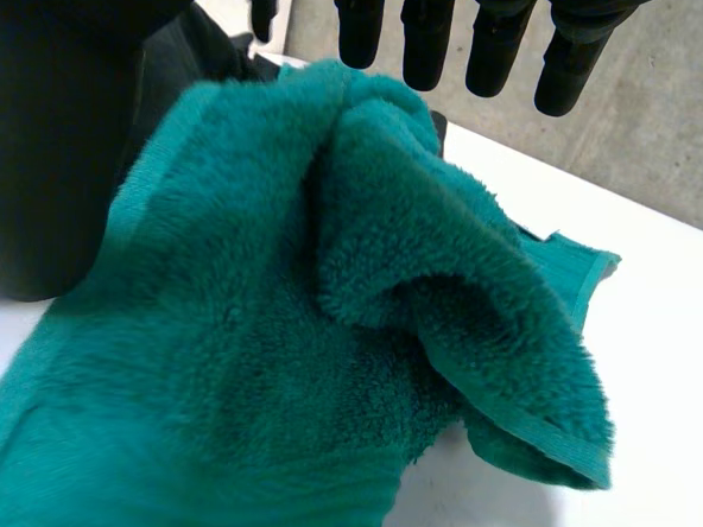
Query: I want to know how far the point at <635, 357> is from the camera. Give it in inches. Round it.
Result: 11
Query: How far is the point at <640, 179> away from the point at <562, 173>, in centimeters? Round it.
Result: 9
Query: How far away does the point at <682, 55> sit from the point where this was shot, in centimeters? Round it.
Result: 52
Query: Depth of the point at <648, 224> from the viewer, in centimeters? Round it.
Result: 50
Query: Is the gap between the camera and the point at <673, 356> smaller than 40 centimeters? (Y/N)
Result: Y
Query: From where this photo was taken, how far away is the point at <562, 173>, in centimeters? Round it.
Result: 60
